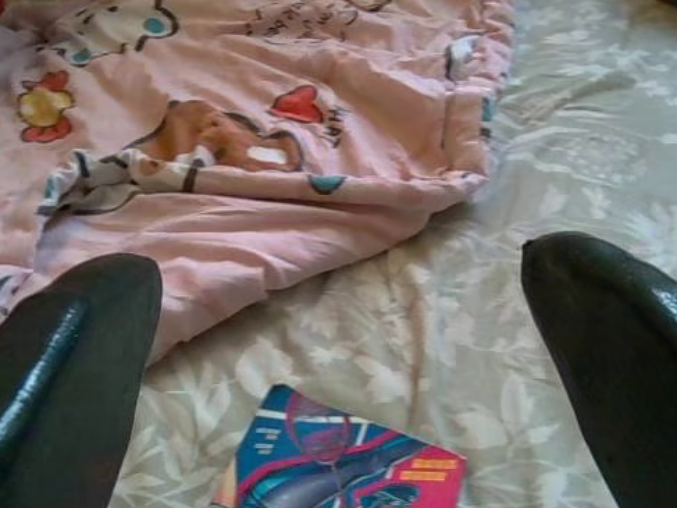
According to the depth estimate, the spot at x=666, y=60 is 28.2 in from the camera.
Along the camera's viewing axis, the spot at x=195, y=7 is 29.2 in out.
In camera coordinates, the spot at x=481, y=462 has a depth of 14.5 in.
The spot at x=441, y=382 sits 16.0 in from the camera.
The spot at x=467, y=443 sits 14.8 in from the camera.
